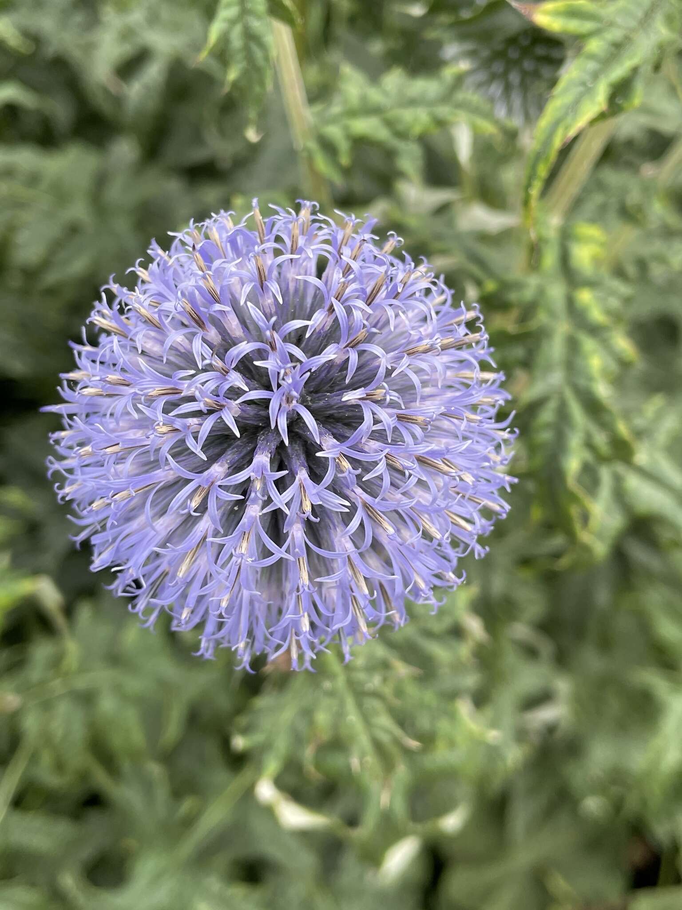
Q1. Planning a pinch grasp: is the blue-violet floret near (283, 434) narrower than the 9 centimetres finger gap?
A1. Yes

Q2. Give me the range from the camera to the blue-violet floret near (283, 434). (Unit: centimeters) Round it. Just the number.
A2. 10

